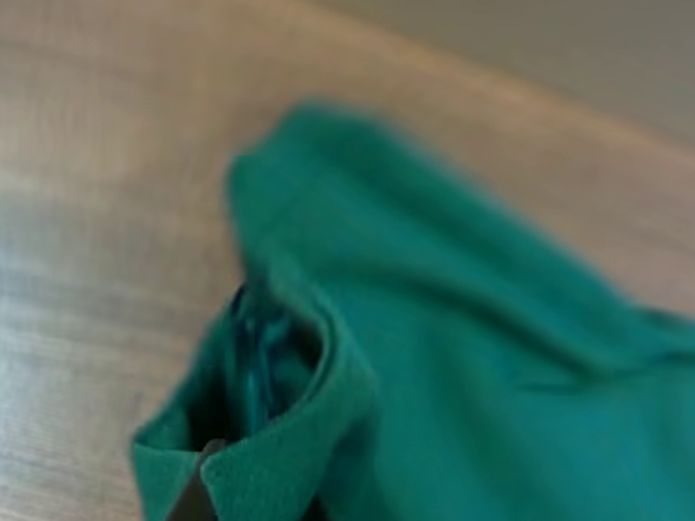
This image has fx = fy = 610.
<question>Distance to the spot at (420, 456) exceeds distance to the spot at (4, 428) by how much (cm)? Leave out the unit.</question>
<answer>6.5</answer>
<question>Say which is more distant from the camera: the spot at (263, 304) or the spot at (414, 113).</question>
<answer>spot at (414, 113)</answer>
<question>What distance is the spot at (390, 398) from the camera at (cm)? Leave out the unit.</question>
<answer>32.7</answer>
